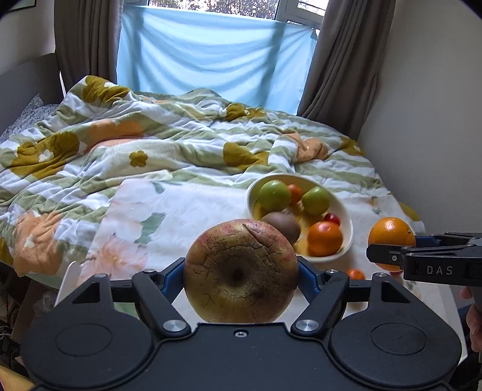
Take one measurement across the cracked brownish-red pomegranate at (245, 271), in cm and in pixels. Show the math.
Physical span ≈ 6.1 cm
Edges: (184, 271), (298, 271)
Apparent span = 298 - 184 = 114 px
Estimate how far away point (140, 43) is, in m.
1.043
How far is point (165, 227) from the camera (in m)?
0.326
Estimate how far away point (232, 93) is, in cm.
137.0
